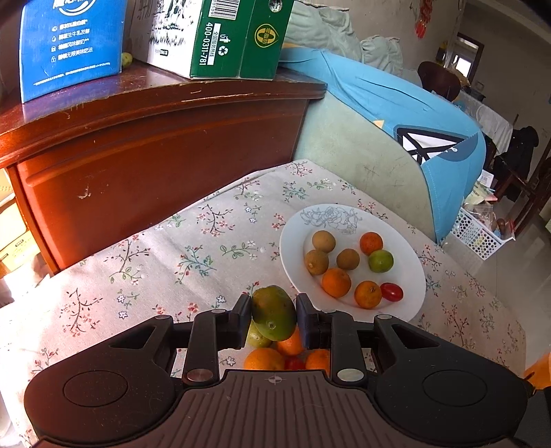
Guess how far the spot at pixel (126, 385) is from the lens.
Options: 0.144 m | 0.051 m | 0.086 m
-> 0.051 m
Farther one, the spot at pixel (476, 197) or the spot at pixel (353, 304)?
Options: the spot at pixel (476, 197) | the spot at pixel (353, 304)
-> the spot at pixel (476, 197)
Estimate the distance between the camera and the spot at pixel (216, 242).
Options: 0.303 m | 1.403 m | 0.652 m
-> 0.303 m
Camera distance of the spot at pixel (215, 100)?
Options: 0.172 m | 0.248 m
-> 0.248 m
Guess how far the spot at pixel (163, 188) is from the lens.
Options: 0.817 m | 0.487 m | 1.373 m | 0.290 m
-> 0.290 m
Please determine how far apart the spot at pixel (476, 197) and the spot at pixel (163, 188) are.
Options: 0.613 m | 1.264 m
-> 1.264 m
Find the depth of the spot at pixel (269, 136).
Options: 0.390 m | 0.671 m
-> 0.390 m
